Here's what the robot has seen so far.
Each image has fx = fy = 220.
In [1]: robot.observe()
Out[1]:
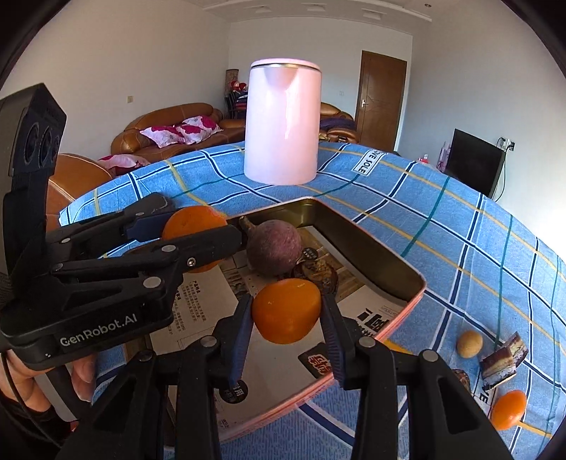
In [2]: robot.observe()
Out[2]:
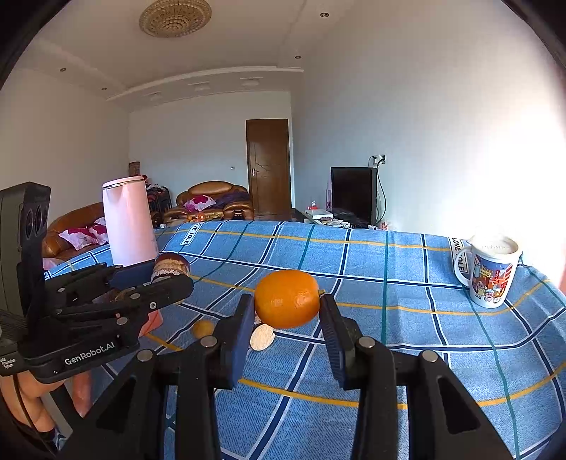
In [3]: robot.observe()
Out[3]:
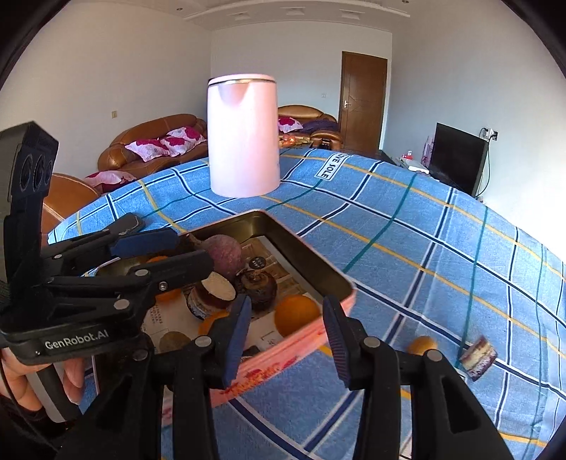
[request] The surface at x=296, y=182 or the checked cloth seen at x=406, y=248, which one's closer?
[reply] The checked cloth seen at x=406, y=248
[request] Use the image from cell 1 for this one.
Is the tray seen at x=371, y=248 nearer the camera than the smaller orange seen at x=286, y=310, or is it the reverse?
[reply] The smaller orange
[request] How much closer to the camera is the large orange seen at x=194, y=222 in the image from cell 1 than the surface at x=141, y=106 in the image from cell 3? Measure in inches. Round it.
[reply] 82 inches
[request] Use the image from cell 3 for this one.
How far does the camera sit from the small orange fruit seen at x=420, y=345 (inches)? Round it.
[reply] 5 inches
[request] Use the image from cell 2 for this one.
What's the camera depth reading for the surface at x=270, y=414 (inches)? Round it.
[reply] 5 inches
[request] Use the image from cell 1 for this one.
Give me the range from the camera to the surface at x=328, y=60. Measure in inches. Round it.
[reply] 120 inches
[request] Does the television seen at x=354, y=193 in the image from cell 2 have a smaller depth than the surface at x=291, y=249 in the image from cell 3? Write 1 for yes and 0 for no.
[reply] 0
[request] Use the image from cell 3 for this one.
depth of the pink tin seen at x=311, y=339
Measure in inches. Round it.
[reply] 5 inches
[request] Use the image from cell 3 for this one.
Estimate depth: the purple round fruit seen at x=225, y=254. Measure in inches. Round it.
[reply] 7 inches
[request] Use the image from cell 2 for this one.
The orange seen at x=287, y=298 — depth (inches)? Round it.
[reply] 4 inches
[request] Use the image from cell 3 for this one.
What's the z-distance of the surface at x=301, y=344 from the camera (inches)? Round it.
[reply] 5 inches
